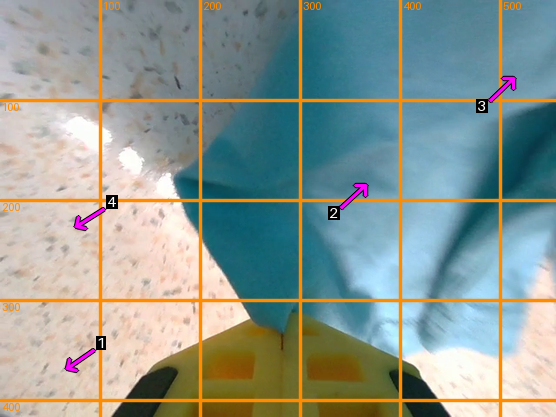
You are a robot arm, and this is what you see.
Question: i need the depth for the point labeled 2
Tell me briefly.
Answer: It's 10.6 cm away.

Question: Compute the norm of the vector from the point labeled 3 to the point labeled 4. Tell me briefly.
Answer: Roughly 13.8 cm.

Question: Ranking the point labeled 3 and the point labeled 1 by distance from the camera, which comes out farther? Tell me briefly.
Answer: Farther: the point labeled 1

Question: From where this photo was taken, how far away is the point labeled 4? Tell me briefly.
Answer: The depth is 10.8 cm.

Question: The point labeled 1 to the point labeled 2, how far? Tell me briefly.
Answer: Straight line: 14.2 cm.

